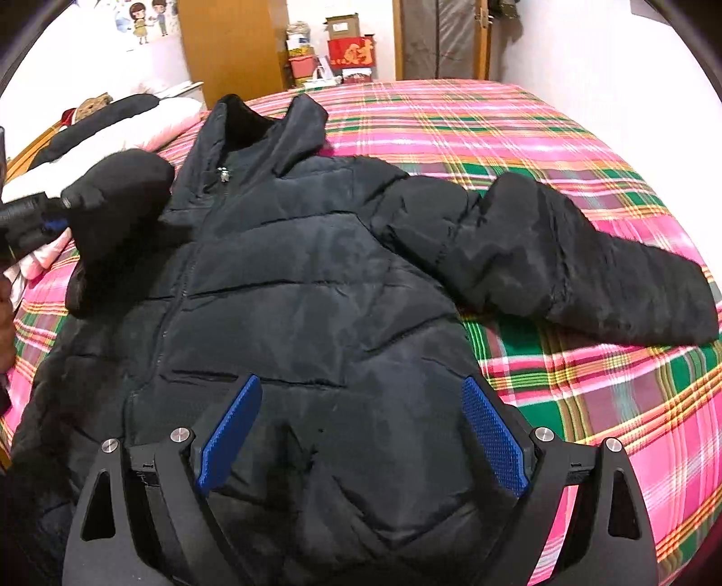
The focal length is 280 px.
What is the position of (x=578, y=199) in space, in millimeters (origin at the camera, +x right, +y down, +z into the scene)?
(309, -148, 280)

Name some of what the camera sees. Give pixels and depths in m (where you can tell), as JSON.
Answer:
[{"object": "white wall", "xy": [608, 67]}, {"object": "black puffer jacket", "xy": [293, 280], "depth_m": 0.212}, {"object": "plaid bed cover", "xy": [563, 149], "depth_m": 0.358}]

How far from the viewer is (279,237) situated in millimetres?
243

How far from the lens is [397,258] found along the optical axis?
0.703 ft

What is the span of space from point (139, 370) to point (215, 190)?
0.249 meters

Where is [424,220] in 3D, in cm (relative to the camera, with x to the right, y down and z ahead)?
(5.3, -6.8, 21.4)

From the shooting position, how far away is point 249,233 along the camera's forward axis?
255 mm

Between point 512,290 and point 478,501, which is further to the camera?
point 512,290

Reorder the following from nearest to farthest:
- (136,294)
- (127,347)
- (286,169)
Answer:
1. (127,347)
2. (136,294)
3. (286,169)

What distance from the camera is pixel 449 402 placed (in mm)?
136

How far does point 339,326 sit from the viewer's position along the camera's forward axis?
0.584ft

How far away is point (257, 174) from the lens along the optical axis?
298mm

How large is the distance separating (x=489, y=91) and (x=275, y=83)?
1817 millimetres

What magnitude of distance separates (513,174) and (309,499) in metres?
0.310

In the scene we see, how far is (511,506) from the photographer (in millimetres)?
97

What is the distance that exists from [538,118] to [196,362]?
78.6 cm

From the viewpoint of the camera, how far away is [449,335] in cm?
16.5

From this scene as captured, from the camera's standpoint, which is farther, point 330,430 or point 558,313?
point 558,313
